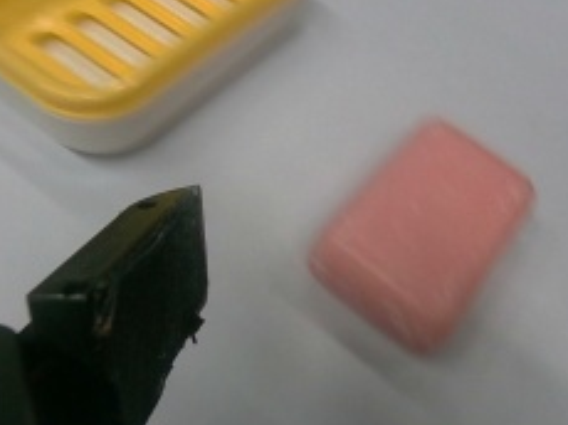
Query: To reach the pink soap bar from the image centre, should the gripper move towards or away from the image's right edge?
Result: Towards.
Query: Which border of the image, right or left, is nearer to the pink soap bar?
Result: Right.
